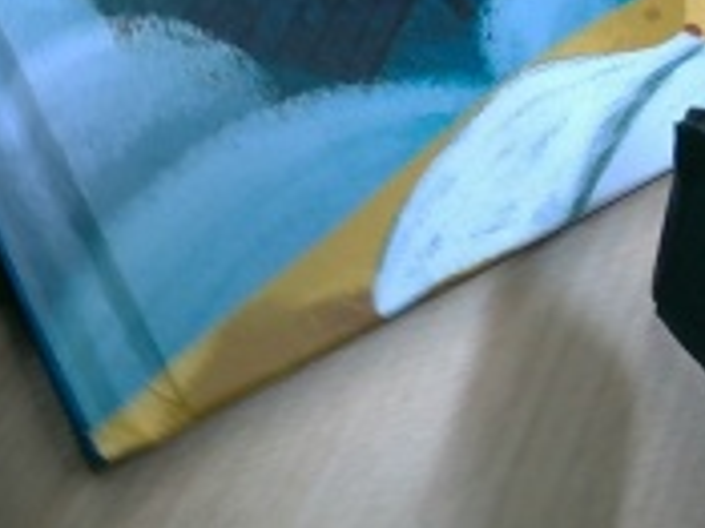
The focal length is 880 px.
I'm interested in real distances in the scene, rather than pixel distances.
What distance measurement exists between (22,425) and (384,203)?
0.189ft

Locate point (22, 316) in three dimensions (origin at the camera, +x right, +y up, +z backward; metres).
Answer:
(-0.044, -0.007, -0.115)

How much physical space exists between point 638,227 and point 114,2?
0.087 metres

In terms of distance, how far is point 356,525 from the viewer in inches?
4.76

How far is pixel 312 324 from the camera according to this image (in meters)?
0.118

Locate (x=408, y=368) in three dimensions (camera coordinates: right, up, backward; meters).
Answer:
(0.008, -0.015, -0.128)

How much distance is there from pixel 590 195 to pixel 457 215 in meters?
0.021

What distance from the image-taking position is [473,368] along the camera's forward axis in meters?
0.130

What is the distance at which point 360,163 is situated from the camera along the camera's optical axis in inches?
4.92

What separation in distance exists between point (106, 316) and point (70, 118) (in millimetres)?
28

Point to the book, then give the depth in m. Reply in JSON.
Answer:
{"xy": [316, 2], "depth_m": 0.130}

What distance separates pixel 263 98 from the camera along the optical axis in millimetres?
124

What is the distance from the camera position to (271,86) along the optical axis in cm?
12.5

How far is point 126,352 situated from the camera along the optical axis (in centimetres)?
11.3

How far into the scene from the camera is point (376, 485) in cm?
12.3
